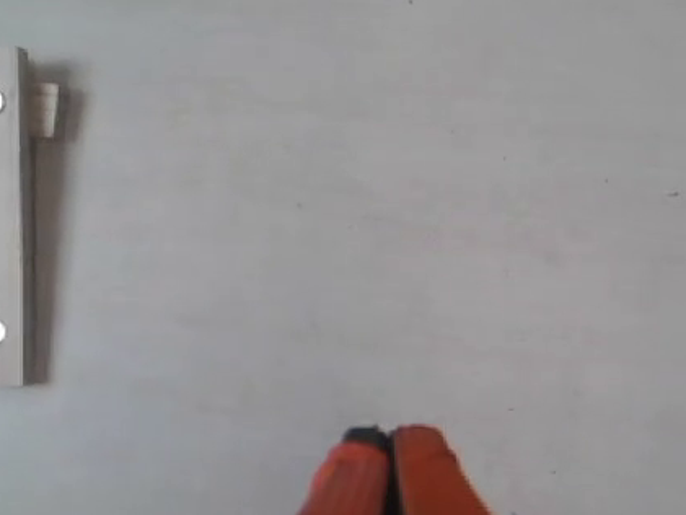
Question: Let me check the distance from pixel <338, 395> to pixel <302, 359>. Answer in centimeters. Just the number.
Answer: 1.7

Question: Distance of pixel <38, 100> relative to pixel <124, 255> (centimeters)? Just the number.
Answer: 5.8

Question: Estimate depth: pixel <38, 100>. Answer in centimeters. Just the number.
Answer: 27.5

